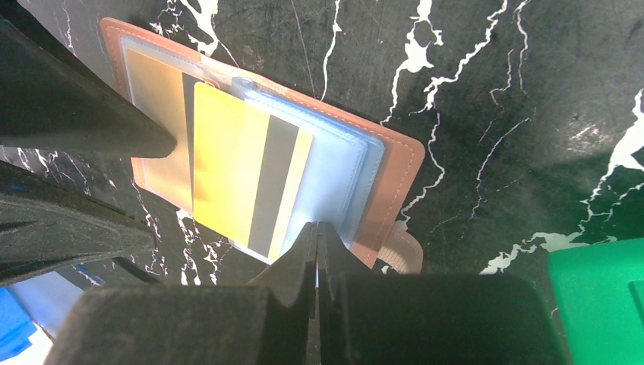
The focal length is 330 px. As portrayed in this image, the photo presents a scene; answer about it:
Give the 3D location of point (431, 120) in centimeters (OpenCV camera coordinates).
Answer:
(3.7, -2.2, 11.3)

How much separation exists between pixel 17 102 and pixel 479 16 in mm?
179

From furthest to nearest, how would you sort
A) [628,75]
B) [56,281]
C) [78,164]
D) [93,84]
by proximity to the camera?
[56,281]
[78,164]
[93,84]
[628,75]

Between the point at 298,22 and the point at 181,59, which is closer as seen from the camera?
the point at 298,22

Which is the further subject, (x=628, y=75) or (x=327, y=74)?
(x=327, y=74)

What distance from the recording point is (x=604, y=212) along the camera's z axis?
10.2 centimetres

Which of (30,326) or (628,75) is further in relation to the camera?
(30,326)

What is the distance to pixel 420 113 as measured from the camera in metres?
0.113

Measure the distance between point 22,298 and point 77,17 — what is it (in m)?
0.806

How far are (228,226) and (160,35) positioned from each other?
9.9cm

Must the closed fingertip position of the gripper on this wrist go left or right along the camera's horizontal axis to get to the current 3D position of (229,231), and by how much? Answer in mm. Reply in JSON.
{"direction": "left", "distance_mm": 49}

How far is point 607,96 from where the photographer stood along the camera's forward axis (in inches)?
3.45

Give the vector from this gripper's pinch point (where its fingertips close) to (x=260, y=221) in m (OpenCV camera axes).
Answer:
(-0.030, -0.001, 0.019)

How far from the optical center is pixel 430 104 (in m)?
0.110

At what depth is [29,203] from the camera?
0.328 feet

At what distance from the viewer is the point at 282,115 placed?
132 mm

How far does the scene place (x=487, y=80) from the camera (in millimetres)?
99

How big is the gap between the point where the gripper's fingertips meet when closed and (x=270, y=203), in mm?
27

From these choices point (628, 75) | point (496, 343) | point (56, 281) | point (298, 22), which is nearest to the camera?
point (496, 343)

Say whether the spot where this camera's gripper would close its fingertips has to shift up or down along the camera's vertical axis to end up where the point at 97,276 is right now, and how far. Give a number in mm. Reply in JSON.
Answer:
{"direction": "down", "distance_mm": 88}

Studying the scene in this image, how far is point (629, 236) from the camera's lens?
0.102 m

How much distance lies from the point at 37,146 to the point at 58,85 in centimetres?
3.9

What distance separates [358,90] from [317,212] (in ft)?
0.188

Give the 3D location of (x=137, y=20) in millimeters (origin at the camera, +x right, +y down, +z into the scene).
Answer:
(-87, -77, 153)

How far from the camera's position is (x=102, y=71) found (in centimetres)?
18.4

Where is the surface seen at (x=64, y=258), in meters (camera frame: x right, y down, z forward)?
(-0.097, 0.027, 0.123)

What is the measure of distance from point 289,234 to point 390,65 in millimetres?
93
